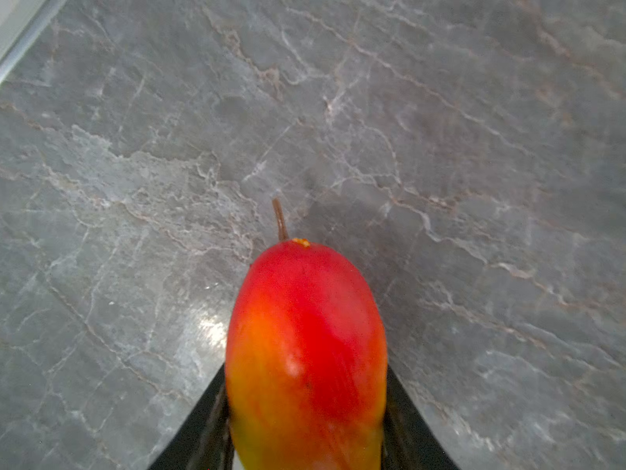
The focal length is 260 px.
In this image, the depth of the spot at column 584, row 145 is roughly 10.7 cm.
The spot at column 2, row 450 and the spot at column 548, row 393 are 23.6 cm apart.
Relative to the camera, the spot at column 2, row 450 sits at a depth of 11.6 cm.
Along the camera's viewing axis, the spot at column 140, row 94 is 11.1 cm out.
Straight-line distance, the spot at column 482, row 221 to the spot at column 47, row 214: 18.8 cm.
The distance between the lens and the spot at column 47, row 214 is 11.3 cm.
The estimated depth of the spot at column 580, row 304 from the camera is 10.9 cm.
